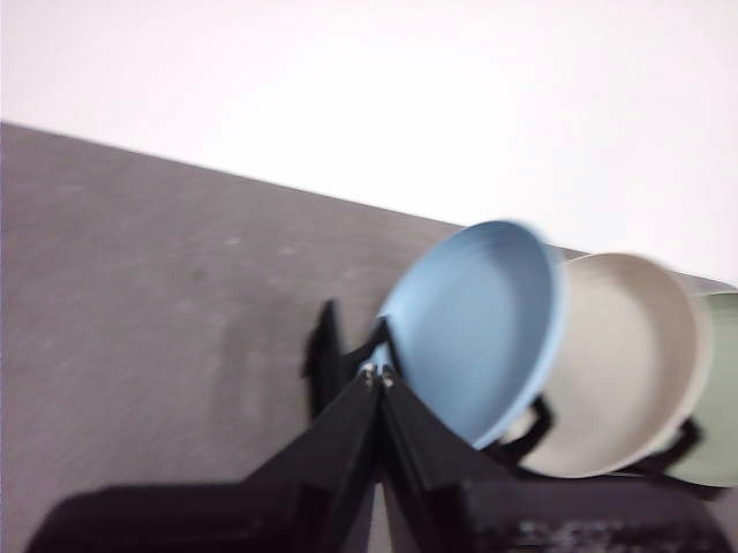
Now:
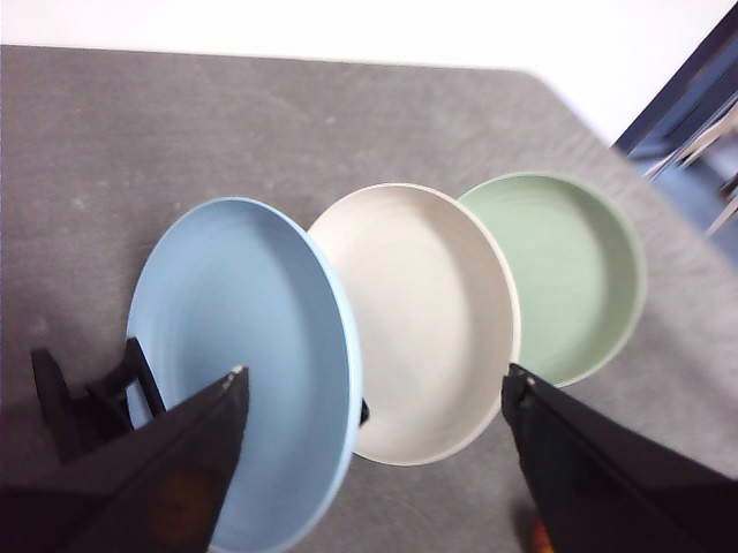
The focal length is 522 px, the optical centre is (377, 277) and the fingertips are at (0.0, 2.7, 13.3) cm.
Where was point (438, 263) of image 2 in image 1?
[636, 325]
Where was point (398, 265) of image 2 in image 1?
[601, 323]
